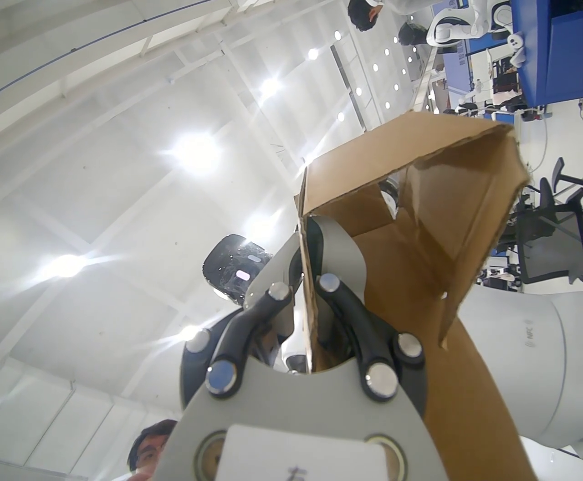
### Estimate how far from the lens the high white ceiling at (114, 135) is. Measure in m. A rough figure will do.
3.23 metres

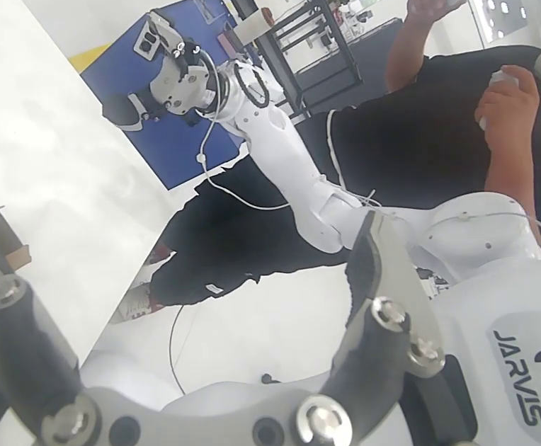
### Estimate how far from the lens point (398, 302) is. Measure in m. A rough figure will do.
0.10 metres

